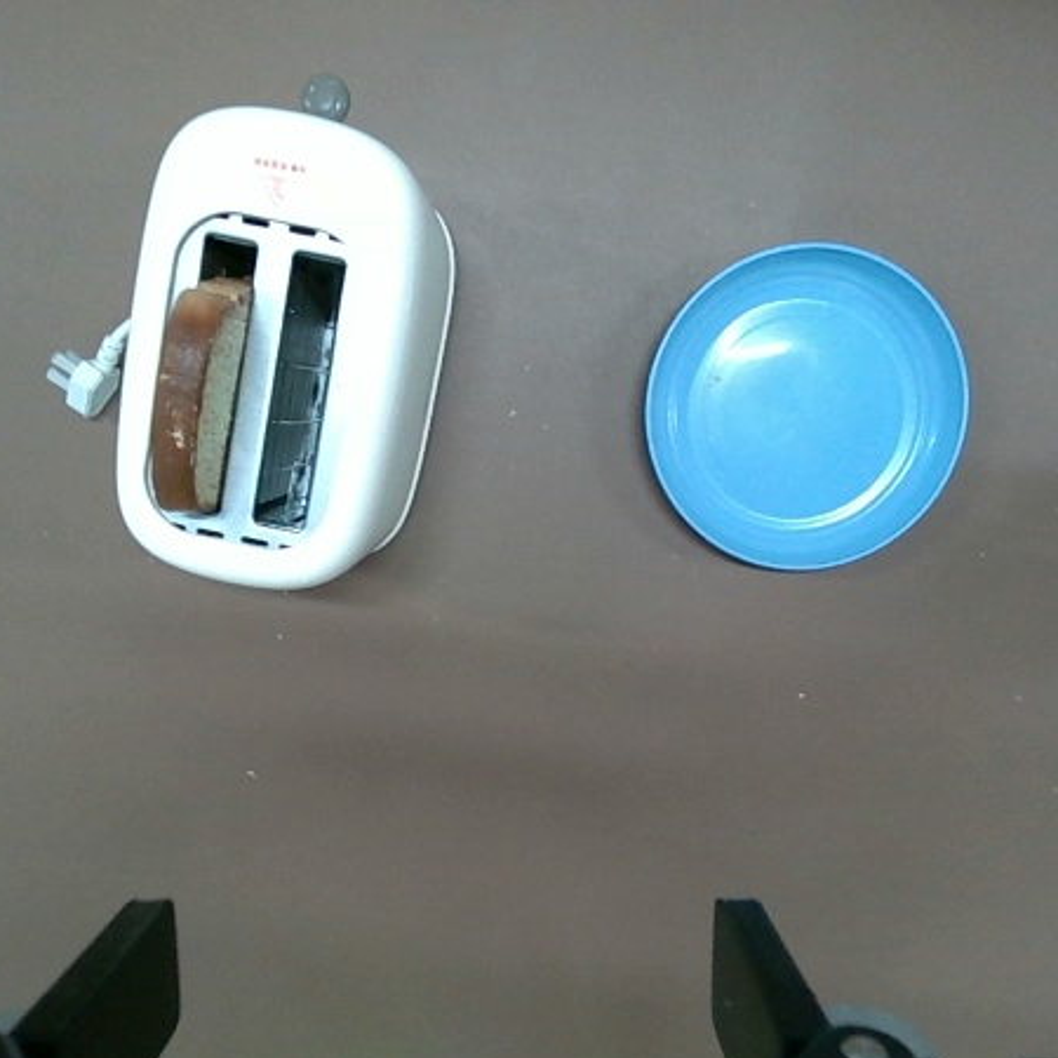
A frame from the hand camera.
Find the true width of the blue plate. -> Somewhere near 0.196 metres.
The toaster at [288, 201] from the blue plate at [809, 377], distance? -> Approximately 0.331 metres.
